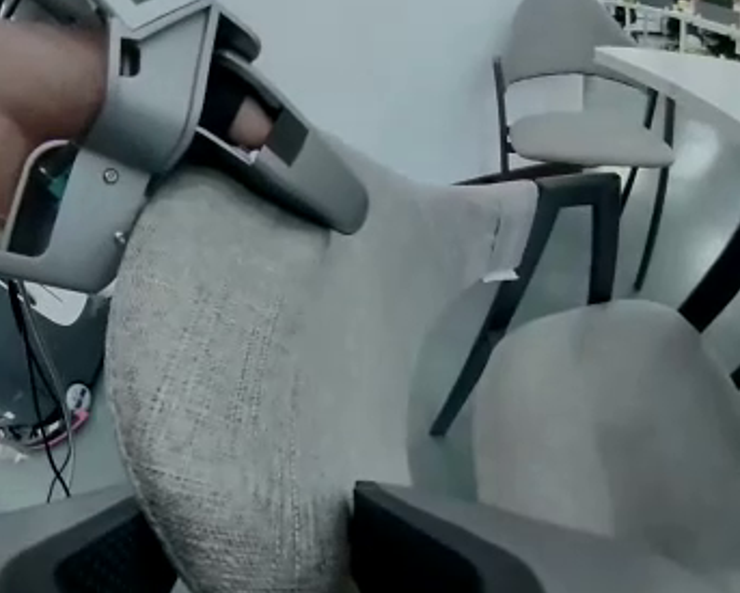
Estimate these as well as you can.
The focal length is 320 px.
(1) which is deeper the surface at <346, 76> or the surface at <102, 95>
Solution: surface at <346, 76>
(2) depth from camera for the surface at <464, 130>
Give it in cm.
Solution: 125.1
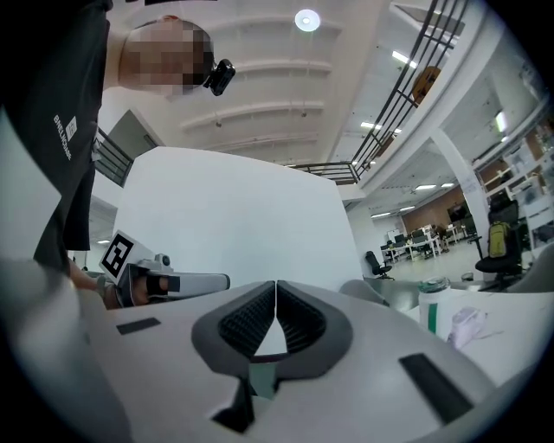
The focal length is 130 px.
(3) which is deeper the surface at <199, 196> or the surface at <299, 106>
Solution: surface at <299, 106>
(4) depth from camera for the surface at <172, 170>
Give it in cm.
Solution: 181.4
